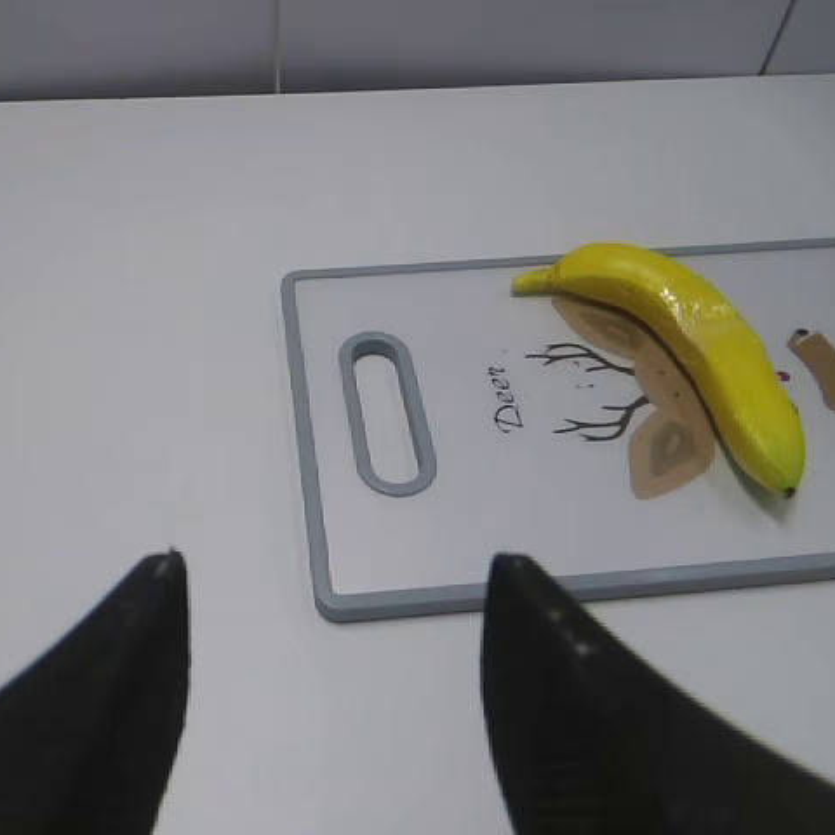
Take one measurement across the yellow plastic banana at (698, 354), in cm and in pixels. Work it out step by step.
True span ~ 16.0 cm
Edges: (570, 254), (803, 436)
Span in pixels = sqrt((803 - 570)**2 + (436 - 254)**2) = 296 px
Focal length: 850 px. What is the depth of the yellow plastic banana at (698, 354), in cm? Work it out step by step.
Depth = focal length * true span / span in pixels = 850 * 16.0 / 296 = 45.9 cm
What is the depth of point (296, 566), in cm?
39.2
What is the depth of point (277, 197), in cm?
58.4
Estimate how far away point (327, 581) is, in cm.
38.2
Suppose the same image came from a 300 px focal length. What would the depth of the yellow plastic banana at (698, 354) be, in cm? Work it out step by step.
Depth = focal length * true span / span in pixels = 300 * 16.0 / 296 = 16.2 cm
